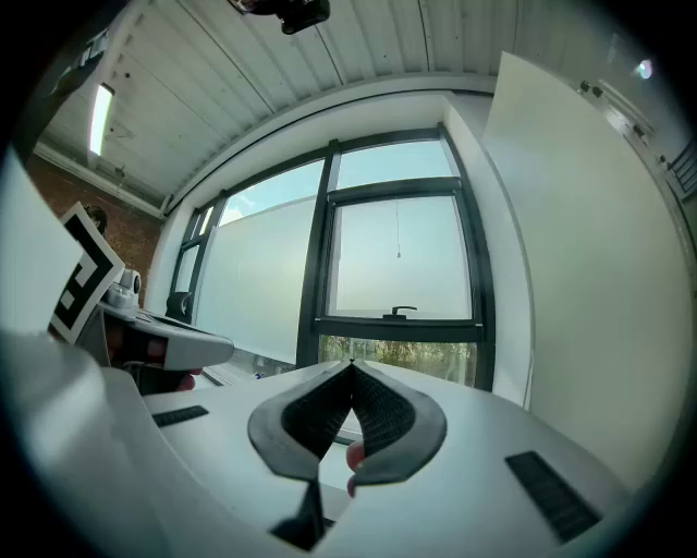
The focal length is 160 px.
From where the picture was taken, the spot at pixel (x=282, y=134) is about 1.130 m away.
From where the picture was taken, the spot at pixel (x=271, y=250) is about 1.191 m away.
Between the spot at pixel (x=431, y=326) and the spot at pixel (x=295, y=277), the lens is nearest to the spot at pixel (x=431, y=326).
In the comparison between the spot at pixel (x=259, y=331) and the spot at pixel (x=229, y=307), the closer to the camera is the spot at pixel (x=259, y=331).
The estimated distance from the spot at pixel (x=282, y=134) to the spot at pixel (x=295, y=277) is 1.328 m.
